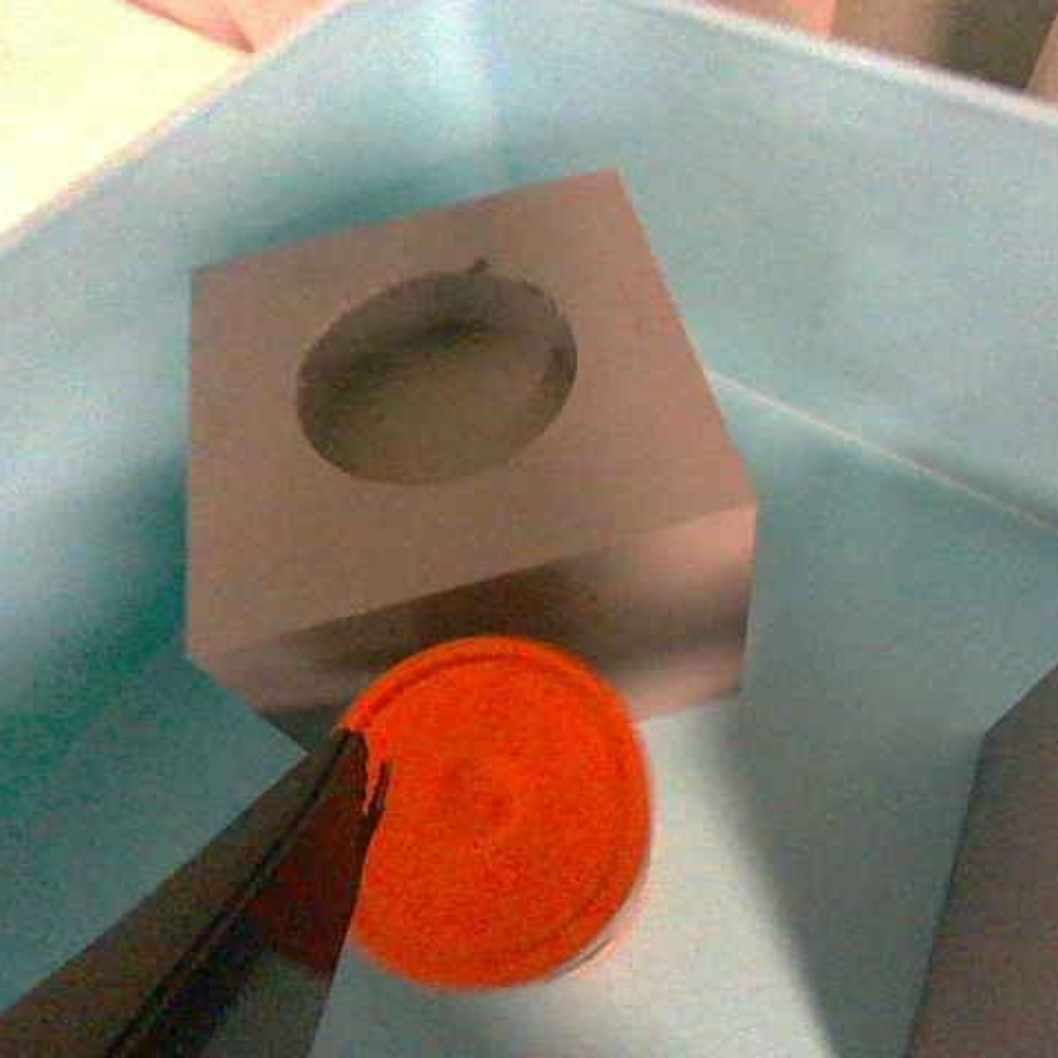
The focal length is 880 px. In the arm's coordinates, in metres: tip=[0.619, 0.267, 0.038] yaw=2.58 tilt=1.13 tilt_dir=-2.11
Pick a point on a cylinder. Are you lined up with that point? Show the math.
Cylinder: at (494, 805)
Going straight down, the gripper lands at: (676, 924)
Offset right in the picture ≈ -0.025 m
Offset up in the picture ≈ -0.002 m
Picture right, in the arm's axes = (cos(yaw), sin(yaw)) = (cos(2.58), sin(2.58)) = (-0.846, 0.533)
Picture up, in the arm's axes = (-sin(yaw), cos(yaw)) = (-0.533, -0.846)
Move = offset right × picture right + offset up × picture up = -0.025 × (-0.846, 0.533) + (-0.002) × (-0.533, -0.846) = (0.022, -0.012) m
New position = tip + move = (0.619, 0.267) + (0.022, -0.012) = (0.641, 0.255) m
Length of the move = √(0.022² + (-0.012)²) = 0.025 m
Lined up (within 0.02 m)? 0.025 ≥ 0.02, so no
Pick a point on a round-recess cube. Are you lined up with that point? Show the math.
Round-recess cube: at (461, 463)
Going straight down, the gripper lands at: (676, 924)
Offset right in the picture ≈ -0.037 m
Offset up in the picture ≈ 0.061 m
Picture right, in the arm's axes = (cos(yaw), sin(yaw)) = (cos(2.58), sin(2.58)) = (-0.846, 0.533)
Picture up, in the arm's axes = (-sin(yaw), cos(yaw)) = (-0.533, -0.846)
Move = offset right × picture right + offset up × picture up = -0.037 × (-0.846, 0.533) + 0.061 × (-0.533, -0.846) = (-0.001, -0.071) m
New position = tip + move = (0.619, 0.267) + (-0.001, -0.071) = (0.618, 0.196) m
Length of the move = √((-0.001)² + (-0.071)²) = 0.071 m
Lined up (within 0.02 m)? 0.071 ≥ 0.02, so no
